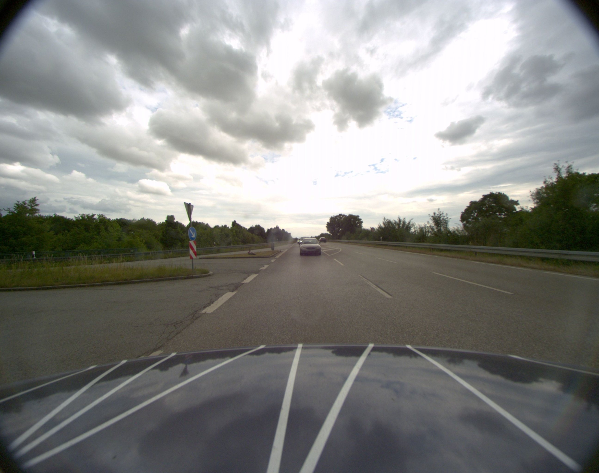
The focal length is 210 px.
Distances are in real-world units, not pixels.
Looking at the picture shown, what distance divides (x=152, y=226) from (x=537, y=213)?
89.5m

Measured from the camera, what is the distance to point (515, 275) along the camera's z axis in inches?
305

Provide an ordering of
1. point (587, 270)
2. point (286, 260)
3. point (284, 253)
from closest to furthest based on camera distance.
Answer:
point (587, 270)
point (286, 260)
point (284, 253)

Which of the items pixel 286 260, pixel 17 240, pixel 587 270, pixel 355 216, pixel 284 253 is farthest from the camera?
pixel 355 216

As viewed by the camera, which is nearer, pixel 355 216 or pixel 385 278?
pixel 385 278

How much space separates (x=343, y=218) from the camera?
69.4 meters

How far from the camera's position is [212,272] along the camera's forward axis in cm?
1065

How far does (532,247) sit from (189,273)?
1641cm

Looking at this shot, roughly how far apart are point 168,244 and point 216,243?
28.5 ft

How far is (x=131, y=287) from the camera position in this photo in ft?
24.3

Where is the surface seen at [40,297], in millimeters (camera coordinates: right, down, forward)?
(-8003, 1794, 6465)

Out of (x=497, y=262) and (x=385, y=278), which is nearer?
(x=385, y=278)

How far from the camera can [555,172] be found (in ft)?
33.3

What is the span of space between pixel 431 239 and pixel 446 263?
10.2 metres

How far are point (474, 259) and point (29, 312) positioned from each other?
17.1m

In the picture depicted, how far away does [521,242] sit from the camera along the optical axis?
34.5 feet

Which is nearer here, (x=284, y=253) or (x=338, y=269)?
(x=338, y=269)

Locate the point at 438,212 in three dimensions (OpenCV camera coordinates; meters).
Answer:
(11.99, -2.29, 18.28)

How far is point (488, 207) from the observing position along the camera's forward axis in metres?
40.0

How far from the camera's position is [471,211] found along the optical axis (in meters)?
37.9

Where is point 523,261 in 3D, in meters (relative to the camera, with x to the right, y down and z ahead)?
(9.76, 1.01, 9.22)

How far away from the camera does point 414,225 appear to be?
2785 centimetres

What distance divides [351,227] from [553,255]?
5674cm
